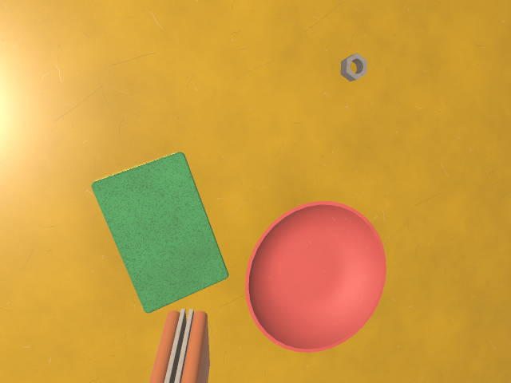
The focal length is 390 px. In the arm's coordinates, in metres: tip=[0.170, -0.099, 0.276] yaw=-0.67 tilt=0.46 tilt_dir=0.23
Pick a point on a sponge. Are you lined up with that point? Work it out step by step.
Sponge: pixel (160, 230)
Spot straight below the gripper: (151, 213)
Error right in the picture ≈ 0.006 m
Error up in the picture ≈ -0.012 m
Picture right, in the arm's axes = (cos(yaw), sin(yaw)) = (cos(-0.67), sin(-0.67)) = (0.784, -0.621)
Picture up, in the arm's axes = (-sin(yaw), cos(yaw)) = (0.621, 0.784)
Move = error right × picture right + error up × picture up = 0.006 × (0.784, -0.621) + (-0.012) × (0.621, 0.784) = (-0.003, -0.013) m
Goal = tip + move = (0.170, -0.099) + (-0.003, -0.013) = (0.167, -0.112) m
Length of the move = √((-0.003)² + (-0.013)²) = 0.013 m
Lined up (within 0.02 m)? 0.013 < 0.02, so yes
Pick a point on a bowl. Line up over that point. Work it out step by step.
Bowl: pixel (315, 276)
Spot straight below the gripper: (151, 213)
Error right in the picture ≈ 0.141 m
Error up in the picture ≈ -0.067 m
Picture right, in the arm's axes = (cos(yaw), sin(yaw)) = (cos(-0.67), sin(-0.67)) = (0.784, -0.621)
Picture up, in the arm's axes = (-sin(yaw), cos(yaw)) = (0.621, 0.784)
Move = error right × picture right + error up × picture up = 0.141 × (0.784, -0.621) + (-0.067) × (0.621, 0.784) = (0.069, -0.140) m
Goal = tip + move = (0.170, -0.099) + (0.069, -0.140) = (0.239, -0.239) m
Length of the move = √(0.069² + (-0.140)²) = 0.156 m
Already lined up (within 0.02 m)? 0.156 ≥ 0.02, so no
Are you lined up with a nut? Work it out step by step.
Nut: pixel (359, 65)
Spot straight below the gripper: (151, 213)
Error right in the picture ≈ 0.176 m
Error up in the picture ≈ 0.118 m
Picture right, in the arm's axes = (cos(yaw), sin(yaw)) = (cos(-0.67), sin(-0.67)) = (0.784, -0.621)
Picture up, in the arm's axes = (-sin(yaw), cos(yaw)) = (0.621, 0.784)
Move = error right × picture right + error up × picture up = 0.176 × (0.784, -0.621) + 0.118 × (0.621, 0.784) = (0.211, -0.017) m
Goal = tip + move = (0.170, -0.099) + (0.211, -0.017) = (0.381, -0.116) m
Length of the move = √(0.211² + (-0.017)²) = 0.212 m
Lined up (within 0.02 m)? 0.212 ≥ 0.02, so no
